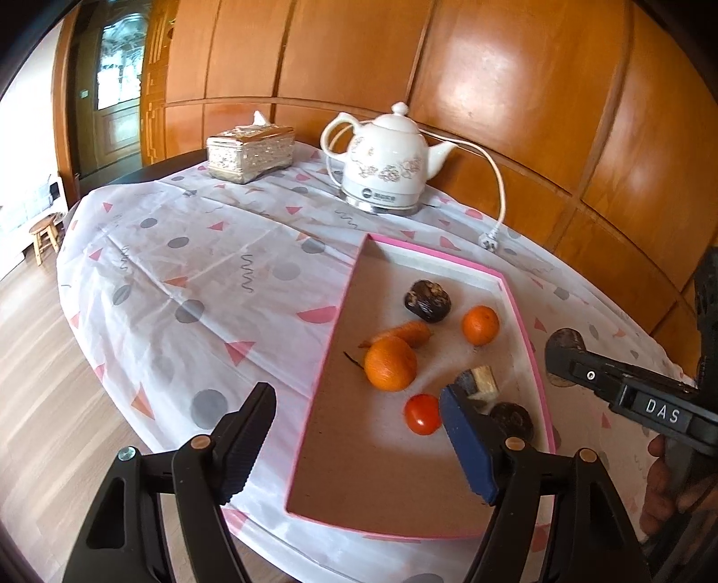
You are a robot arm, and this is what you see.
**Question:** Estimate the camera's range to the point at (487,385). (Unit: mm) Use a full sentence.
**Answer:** The depth of the point at (487,385) is 190 mm.

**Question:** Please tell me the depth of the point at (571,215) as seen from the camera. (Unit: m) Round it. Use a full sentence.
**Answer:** In this image, the depth of the point at (571,215) is roughly 0.40 m.

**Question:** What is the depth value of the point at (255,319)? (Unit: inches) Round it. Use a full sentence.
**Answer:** From the lens, the point at (255,319) is about 9 in away.

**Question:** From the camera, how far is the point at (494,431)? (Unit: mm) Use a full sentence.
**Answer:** The camera is separated from the point at (494,431) by 78 mm.

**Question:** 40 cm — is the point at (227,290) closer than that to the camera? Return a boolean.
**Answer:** True

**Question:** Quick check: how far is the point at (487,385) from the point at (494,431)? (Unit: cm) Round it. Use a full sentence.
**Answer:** From the point at (487,385) to the point at (494,431) it is 12 cm.

